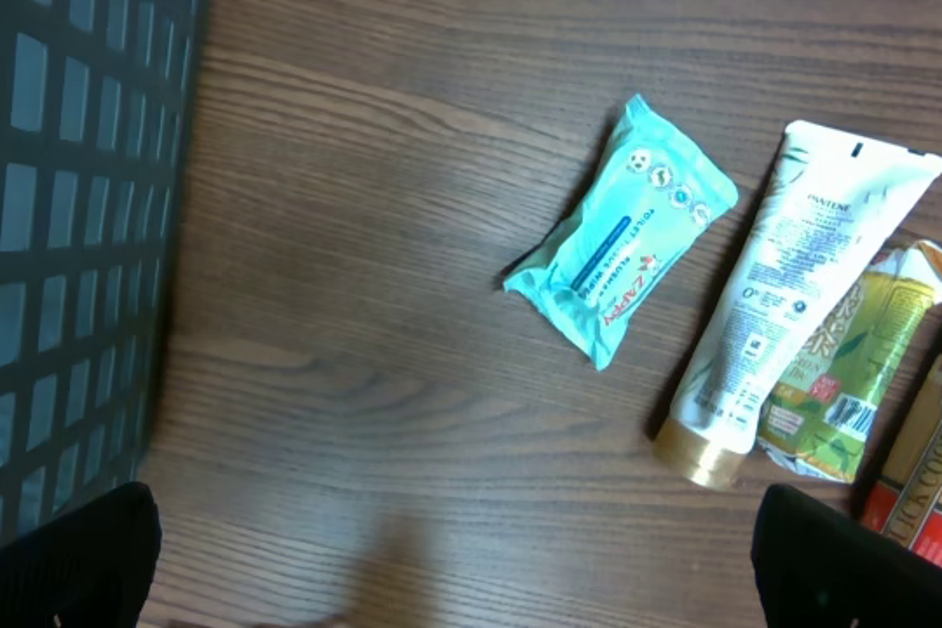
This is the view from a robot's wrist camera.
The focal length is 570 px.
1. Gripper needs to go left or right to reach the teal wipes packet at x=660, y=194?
right
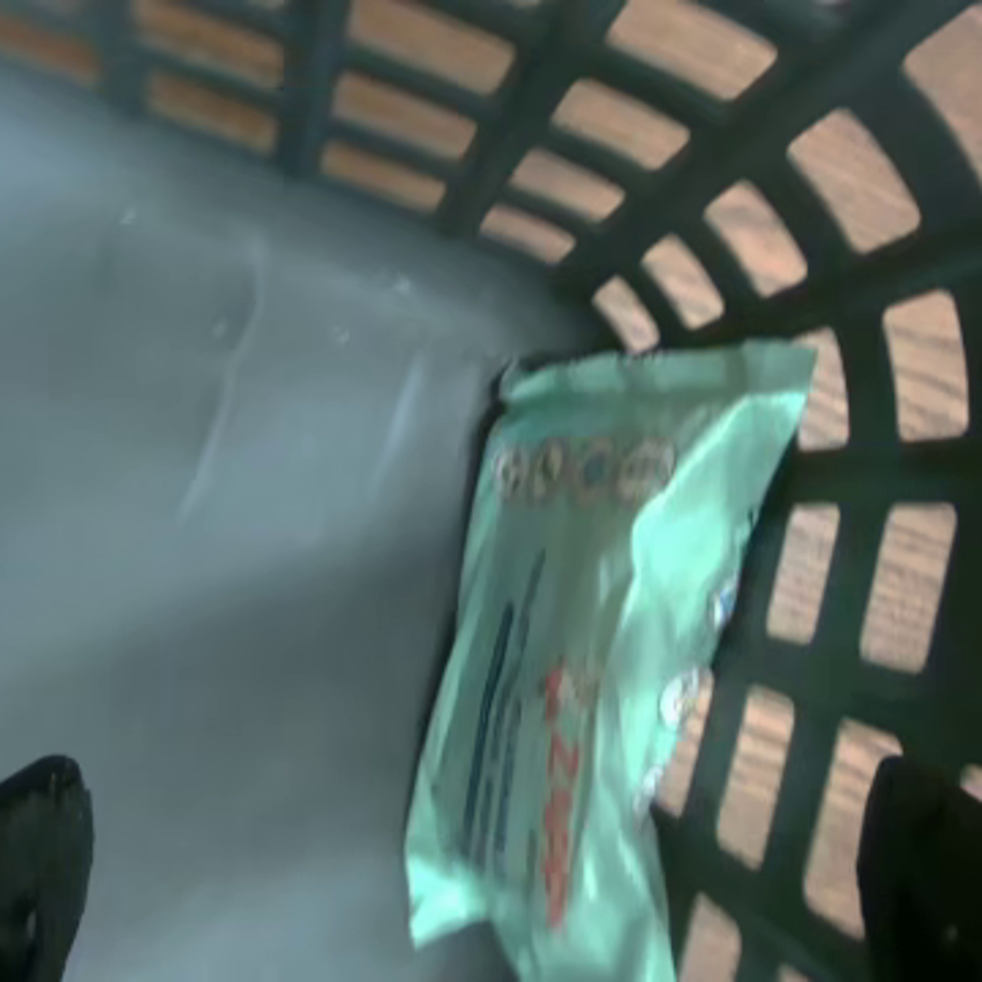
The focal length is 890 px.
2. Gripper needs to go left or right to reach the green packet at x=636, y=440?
right
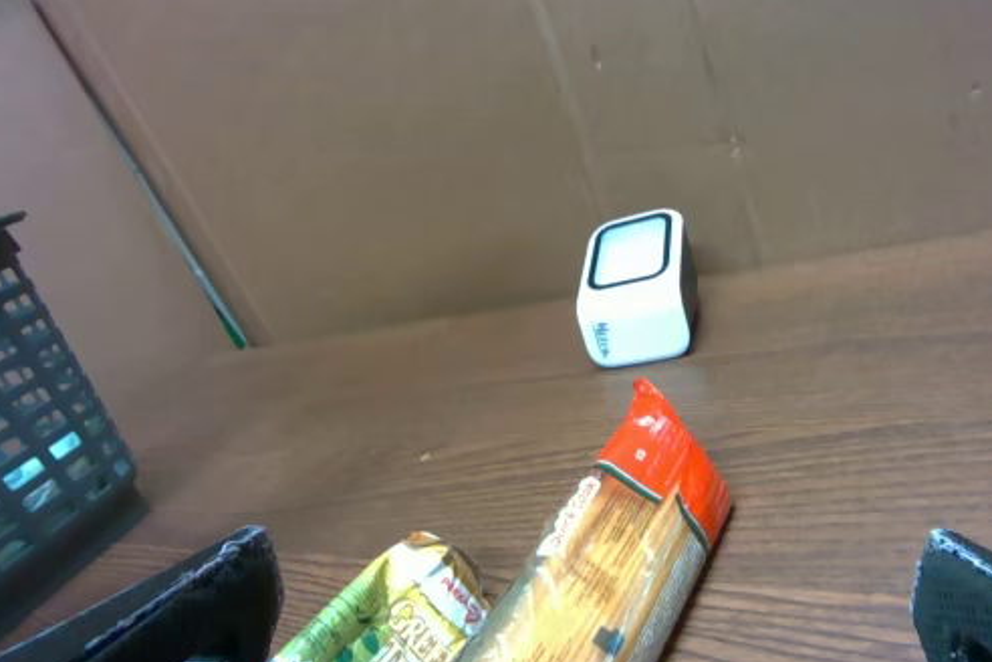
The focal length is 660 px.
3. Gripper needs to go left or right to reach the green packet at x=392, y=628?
left
